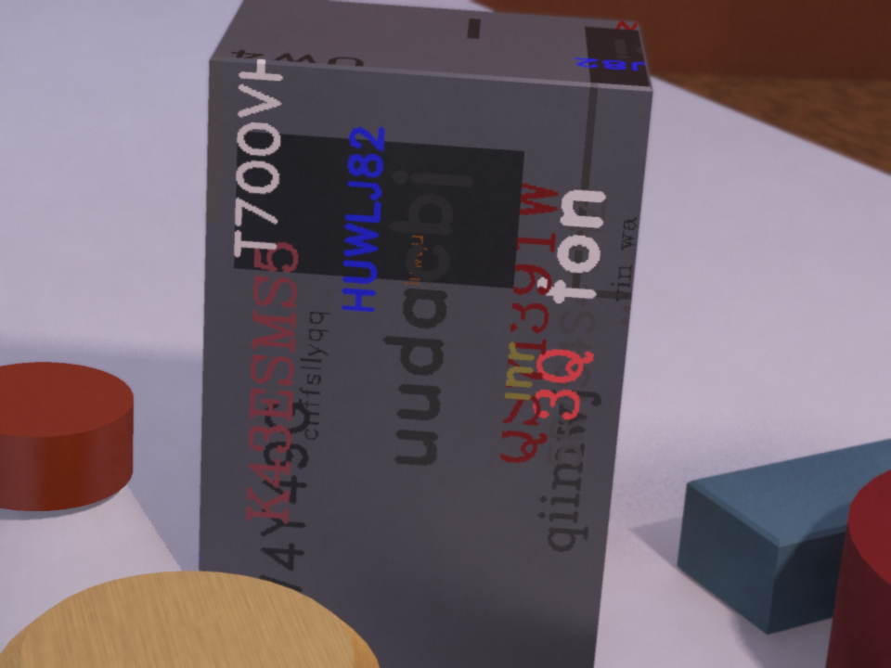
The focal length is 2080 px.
Input: Guess how far point (406,506) is from the lens. (in inches) Leave out the unit.
Output: 19.6
Input: Which is at a greater distance from the camera, point (598,54) or point (639,294)?
Output: point (639,294)
Input: Tell me how far into the scene point (6,634) sits, measured from the camera. (in inches) Leave out the unit.
Output: 13.0
Input: Find the distance between point (447,352) and the camera. (in inches) Leave out the unit.
Output: 19.0
Input: Tell me how far into the scene point (296,409) sits, measured from the camera. (in inches) Leave out the unit.
Output: 19.3
